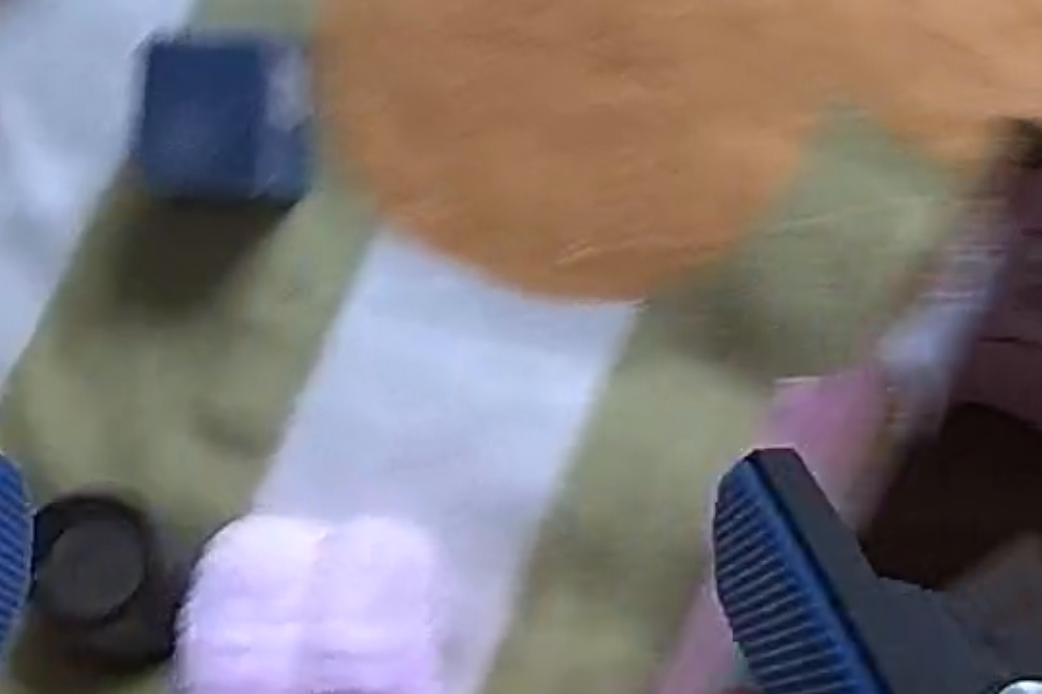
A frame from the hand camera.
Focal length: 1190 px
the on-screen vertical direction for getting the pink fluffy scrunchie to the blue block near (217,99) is up
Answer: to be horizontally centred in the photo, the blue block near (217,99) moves right.
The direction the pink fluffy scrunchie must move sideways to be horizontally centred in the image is right.
